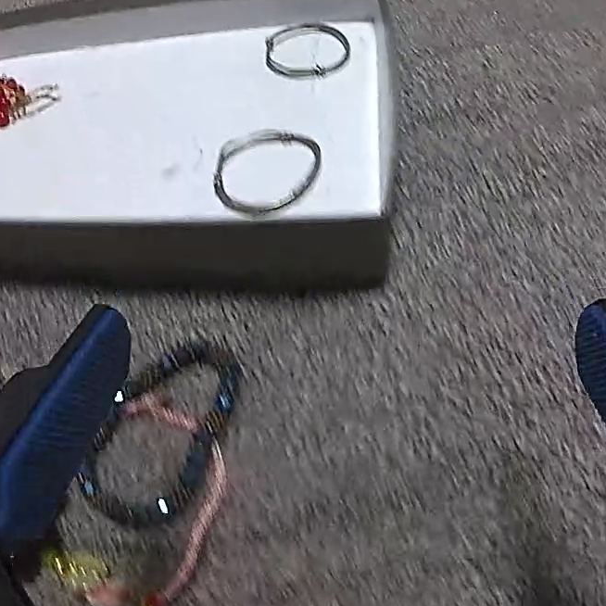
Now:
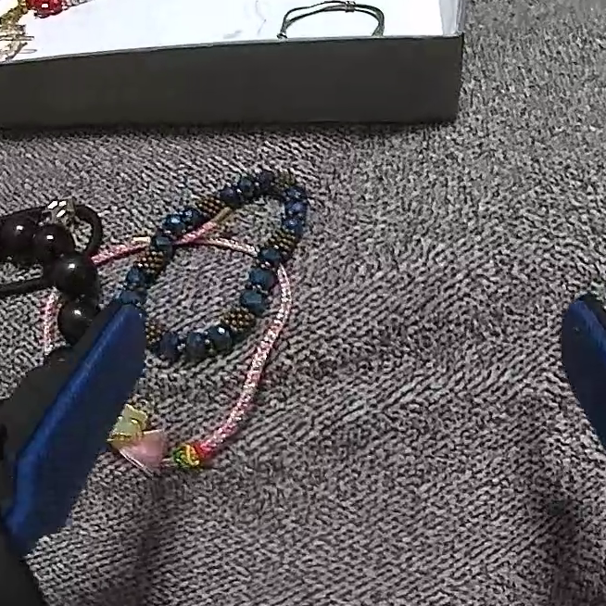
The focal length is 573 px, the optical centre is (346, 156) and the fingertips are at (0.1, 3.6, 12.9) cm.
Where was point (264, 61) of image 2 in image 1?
[191, 240]
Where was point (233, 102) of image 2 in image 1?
[169, 266]
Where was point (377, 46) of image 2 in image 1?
[305, 226]
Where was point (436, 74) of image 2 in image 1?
[362, 250]
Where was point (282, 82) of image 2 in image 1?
[214, 252]
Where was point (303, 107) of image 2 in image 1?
[236, 273]
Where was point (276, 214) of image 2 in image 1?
[211, 386]
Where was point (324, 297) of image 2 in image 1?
[254, 476]
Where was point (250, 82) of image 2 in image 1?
[183, 250]
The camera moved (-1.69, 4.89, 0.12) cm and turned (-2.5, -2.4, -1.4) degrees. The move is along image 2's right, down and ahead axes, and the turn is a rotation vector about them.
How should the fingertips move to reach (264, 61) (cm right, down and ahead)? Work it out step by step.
Match in image 1: (191, 240)
Lens distortion: small
Corrected for the turn = (191, 240) rotated by (2.5, 2.4, 1.4) degrees = (216, 210)
Shift in y = 210 - 61 = 149 px
Pixels from centre = 210 - 156 = 54 px
Depth = (focal length * move down - pixels from centre * move ahead) / shift = (573 * 4.89 - 54 * 0.12) / 149 = (2801.97 - 6.48) / 149 = 2795.49 / 149 = 18.8 cm
Right of the camera = (x - centre x) * depth / focal length = (264 - 346) * 18.8 / 573 = -2.7 cm
Down from the camera = (y - centre y) * depth / focal length = (61 - 156) * 18.8 / 573 = -3.1 cm
From the fingertips = (right, down, depth) - fingertips = (-2.7, -3.1, 18.8) - (0.1, 3.6, 12.9) = (-2.8, -6.7, 5.9) cm
If I closed now, would that point be between the fingertips? no
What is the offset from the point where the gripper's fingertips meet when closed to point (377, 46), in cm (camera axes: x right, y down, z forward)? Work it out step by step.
Match in image 1: (305, 226)
Lens distortion: small
Corrected for the turn = (305, 226) rotated by (2.5, 2.4, 1.4) degrees = (328, 200)
Shift in y = 200 - 46 = 154 px
Pixels from centre = 200 - 156 = 44 px
Depth = (focal length * move down - pixels from centre * move ahead) / shift = (573 * 4.89 - 44 * 0.12) / 154 = (2801.97 - 5.28) / 154 = 2796.69 / 154 = 18.2 cm
Right of the camera = (x - centre x) * depth / focal length = (377 - 346) * 18.2 / 573 = 1.0 cm
Down from the camera = (y - centre y) * depth / focal length = (46 - 156) * 18.2 / 573 = -3.5 cm
From the fingertips = (right, down, depth) - fingertips = (1.0, -3.5, 18.2) - (0.1, 3.6, 12.9) = (0.9, -7.1, 5.3) cm
If I closed now, would that point be between the fingertips? no
